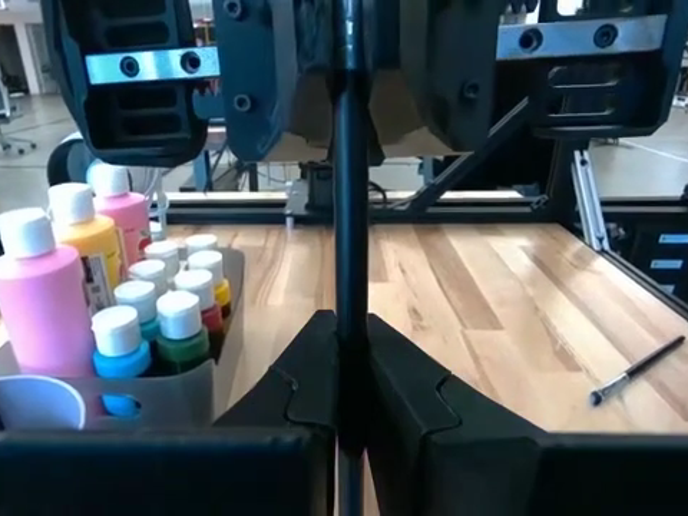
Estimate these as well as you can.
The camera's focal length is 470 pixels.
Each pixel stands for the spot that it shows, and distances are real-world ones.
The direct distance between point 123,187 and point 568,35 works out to 33.5 cm.
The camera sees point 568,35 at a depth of 13.9 cm.
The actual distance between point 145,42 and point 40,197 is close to 431.8 cm.
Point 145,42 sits 14.8 cm from the camera.
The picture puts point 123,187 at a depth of 36.7 cm.
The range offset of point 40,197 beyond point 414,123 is 355.8 cm.
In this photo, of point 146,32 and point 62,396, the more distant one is point 62,396.
